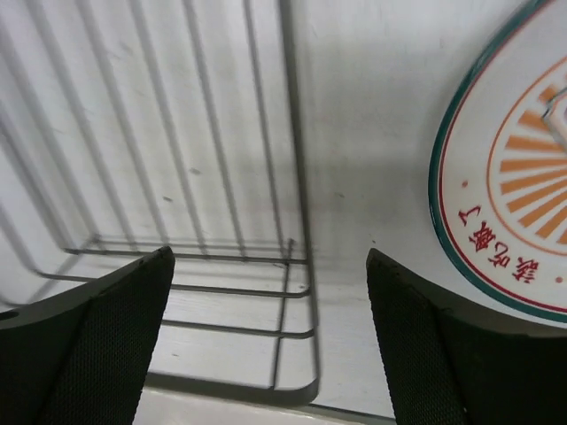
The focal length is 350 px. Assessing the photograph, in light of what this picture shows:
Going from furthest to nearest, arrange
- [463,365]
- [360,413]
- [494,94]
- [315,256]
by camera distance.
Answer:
[360,413] > [315,256] > [494,94] > [463,365]

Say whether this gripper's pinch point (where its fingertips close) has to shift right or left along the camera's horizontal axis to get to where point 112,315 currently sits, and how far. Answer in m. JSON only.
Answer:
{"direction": "left", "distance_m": 0.042}

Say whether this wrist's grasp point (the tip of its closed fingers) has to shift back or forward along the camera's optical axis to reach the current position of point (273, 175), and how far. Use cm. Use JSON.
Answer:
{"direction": "forward", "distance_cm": 8.7}

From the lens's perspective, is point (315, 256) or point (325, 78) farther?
point (315, 256)

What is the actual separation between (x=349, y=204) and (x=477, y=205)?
77mm

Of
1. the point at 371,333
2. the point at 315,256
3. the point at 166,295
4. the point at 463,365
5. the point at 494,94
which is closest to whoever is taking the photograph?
the point at 463,365

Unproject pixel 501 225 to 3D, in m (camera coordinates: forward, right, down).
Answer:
(0.203, 0.129, 0.004)

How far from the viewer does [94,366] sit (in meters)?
0.087

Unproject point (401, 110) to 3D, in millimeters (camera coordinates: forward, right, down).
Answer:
(197, 67, -61)

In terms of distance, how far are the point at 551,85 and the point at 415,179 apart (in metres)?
0.079

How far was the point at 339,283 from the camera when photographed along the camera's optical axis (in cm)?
27.2

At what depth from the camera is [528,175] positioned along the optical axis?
0.615 feet

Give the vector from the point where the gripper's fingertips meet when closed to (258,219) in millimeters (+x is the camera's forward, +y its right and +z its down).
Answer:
(108, -13, -16)

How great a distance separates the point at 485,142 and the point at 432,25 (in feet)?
0.215

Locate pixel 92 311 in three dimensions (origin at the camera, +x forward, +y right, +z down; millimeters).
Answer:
(86, -48, 24)

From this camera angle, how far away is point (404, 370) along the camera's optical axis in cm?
10.3

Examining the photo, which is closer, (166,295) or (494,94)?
(166,295)

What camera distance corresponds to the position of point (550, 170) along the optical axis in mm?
184

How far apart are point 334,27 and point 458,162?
0.097 m

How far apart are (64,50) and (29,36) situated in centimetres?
2.4

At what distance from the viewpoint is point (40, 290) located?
1.216ft

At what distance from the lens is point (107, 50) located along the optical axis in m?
0.216

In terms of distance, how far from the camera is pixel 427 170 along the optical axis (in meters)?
0.211

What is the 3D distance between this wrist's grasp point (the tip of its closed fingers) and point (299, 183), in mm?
96

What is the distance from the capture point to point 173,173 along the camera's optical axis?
0.254m

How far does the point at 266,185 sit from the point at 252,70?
75mm

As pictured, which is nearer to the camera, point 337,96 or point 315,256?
point 337,96
